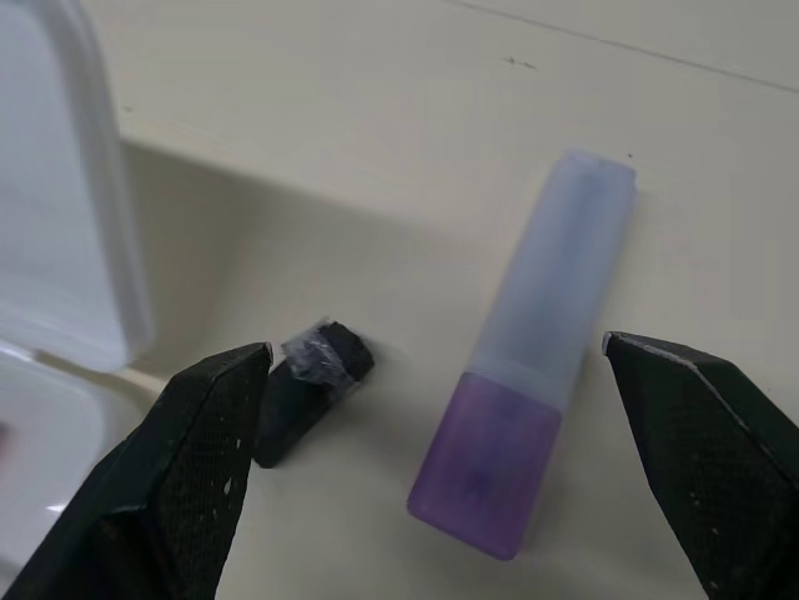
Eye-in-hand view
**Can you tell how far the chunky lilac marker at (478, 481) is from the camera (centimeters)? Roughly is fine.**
~11 cm

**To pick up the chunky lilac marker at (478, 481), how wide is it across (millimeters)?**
~27 mm

